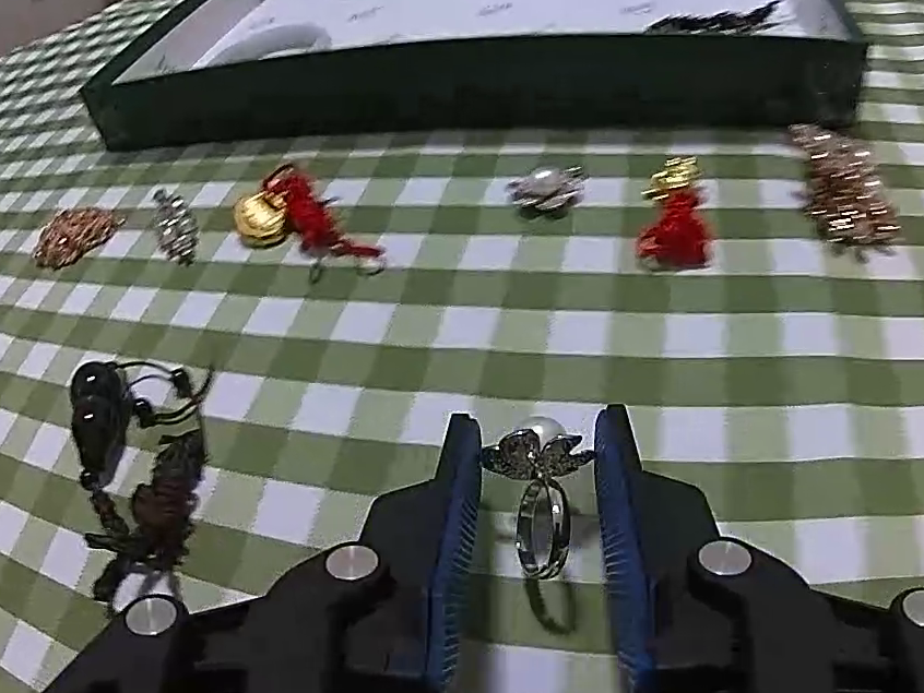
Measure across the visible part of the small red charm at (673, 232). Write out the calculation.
Real size ≈ 2.3 cm
Endpoints: (673, 189), (673, 269)
Size in pixels = 269 - 189 = 80 px
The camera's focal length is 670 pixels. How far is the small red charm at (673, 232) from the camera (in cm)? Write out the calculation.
Distance = focal length · real size / size in pixels = 670 · 2.3 / 80 = 19.3 cm
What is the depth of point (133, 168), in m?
0.256
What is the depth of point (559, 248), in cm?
19.0
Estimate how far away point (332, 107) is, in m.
0.242
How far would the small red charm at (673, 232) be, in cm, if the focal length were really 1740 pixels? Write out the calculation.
Distance = focal length · real size / size in pixels = 1740 · 2.3 / 80 = 50.0 cm
